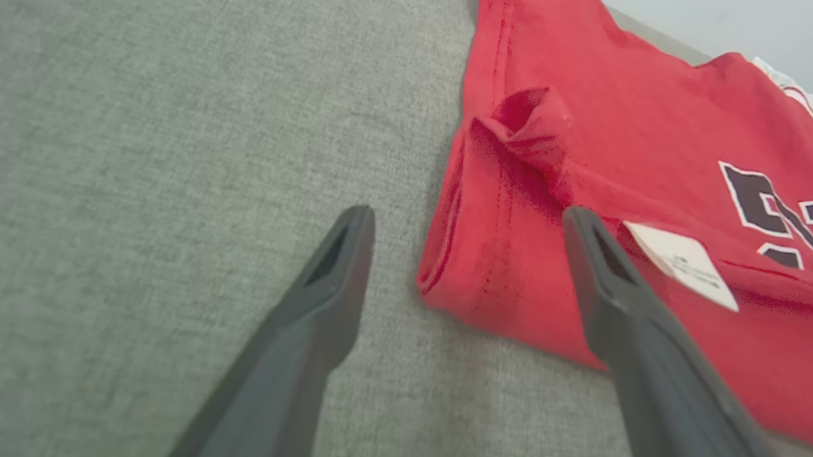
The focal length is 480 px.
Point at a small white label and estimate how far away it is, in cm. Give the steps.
Location: (675, 252)
Edges: (625, 221), (727, 286)
Span in the image = √((727 - 625)² + (286 - 221)²) = 121 px
Physical span ≈ 4.2 cm
Depth = focal length · physical span / span in the image = 480 · 4.2 / 121 = 16.7 cm
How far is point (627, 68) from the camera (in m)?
0.263
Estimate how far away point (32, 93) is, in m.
0.117
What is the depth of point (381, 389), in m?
0.113
